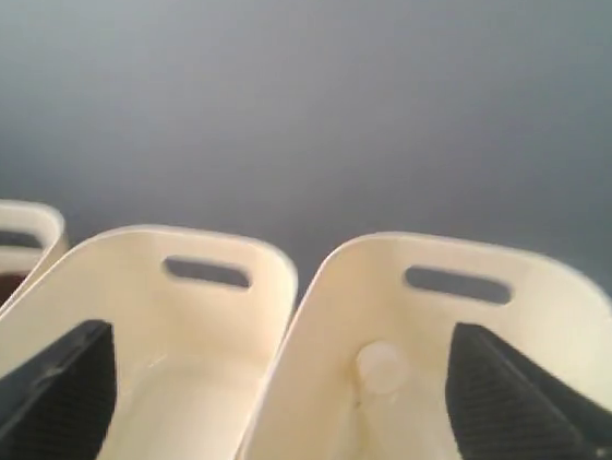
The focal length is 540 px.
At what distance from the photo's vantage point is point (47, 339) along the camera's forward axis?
1.201ft

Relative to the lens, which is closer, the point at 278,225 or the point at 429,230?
the point at 429,230

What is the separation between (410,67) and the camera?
2.042ft

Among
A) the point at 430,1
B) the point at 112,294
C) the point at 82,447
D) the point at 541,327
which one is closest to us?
the point at 82,447

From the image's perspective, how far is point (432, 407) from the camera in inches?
16.98

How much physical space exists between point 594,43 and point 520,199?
0.667ft

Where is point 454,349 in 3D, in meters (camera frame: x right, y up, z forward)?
(0.032, -0.026, 0.119)

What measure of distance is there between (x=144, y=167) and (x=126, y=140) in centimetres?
5.0

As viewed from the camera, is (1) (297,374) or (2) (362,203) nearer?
(1) (297,374)

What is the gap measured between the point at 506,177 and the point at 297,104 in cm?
27.8

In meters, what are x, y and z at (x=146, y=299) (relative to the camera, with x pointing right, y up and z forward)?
(-0.131, -0.057, 0.439)

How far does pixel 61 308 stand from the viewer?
0.378 metres

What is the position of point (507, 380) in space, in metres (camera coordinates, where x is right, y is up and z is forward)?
(0.035, -0.026, 0.095)

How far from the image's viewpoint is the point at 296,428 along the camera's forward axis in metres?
0.322

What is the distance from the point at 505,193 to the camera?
2.288 feet

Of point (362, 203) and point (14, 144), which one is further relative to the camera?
point (14, 144)

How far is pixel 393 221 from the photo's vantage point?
0.762 meters

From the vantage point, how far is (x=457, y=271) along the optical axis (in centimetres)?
39.2

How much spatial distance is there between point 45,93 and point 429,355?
0.656m

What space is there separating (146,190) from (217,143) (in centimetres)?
16.8

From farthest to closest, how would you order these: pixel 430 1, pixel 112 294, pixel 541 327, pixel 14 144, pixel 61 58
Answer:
pixel 14 144 > pixel 61 58 > pixel 430 1 > pixel 112 294 > pixel 541 327

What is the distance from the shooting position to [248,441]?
263mm

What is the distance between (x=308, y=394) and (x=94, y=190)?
66.0 centimetres
